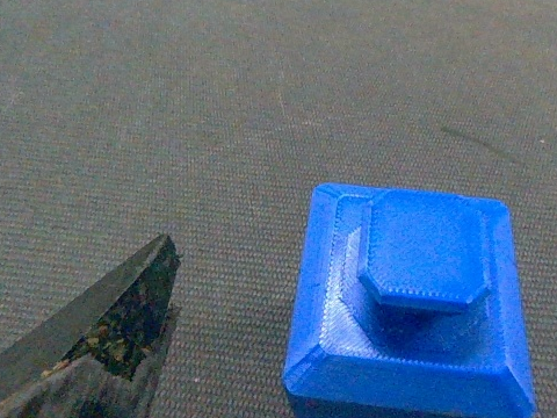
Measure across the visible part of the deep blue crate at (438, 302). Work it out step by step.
Physical size ≈ 4.4 cm
Edge pixels: (295, 302), (520, 302)
Apparent size = 520 − 295 = 225 px
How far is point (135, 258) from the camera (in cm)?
9.3
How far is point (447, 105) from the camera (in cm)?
23.4
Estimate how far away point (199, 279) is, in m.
0.17
